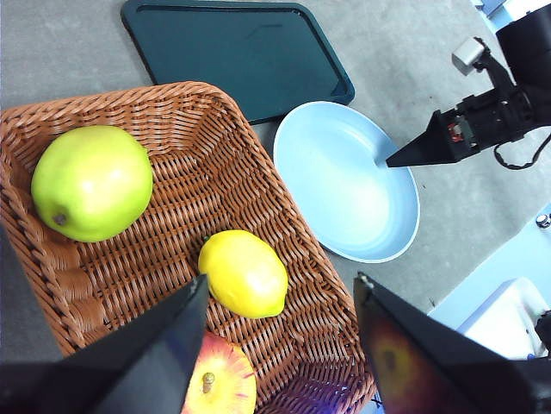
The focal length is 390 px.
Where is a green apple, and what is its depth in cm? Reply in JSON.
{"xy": [93, 182], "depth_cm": 24.6}
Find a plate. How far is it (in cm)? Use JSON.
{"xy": [345, 185], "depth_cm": 46.5}
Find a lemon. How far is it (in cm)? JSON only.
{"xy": [244, 272], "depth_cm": 28.4}
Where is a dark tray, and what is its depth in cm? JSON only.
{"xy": [236, 52], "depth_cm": 46.5}
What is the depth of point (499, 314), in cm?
50.6
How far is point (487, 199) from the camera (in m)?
0.602
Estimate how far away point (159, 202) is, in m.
0.334
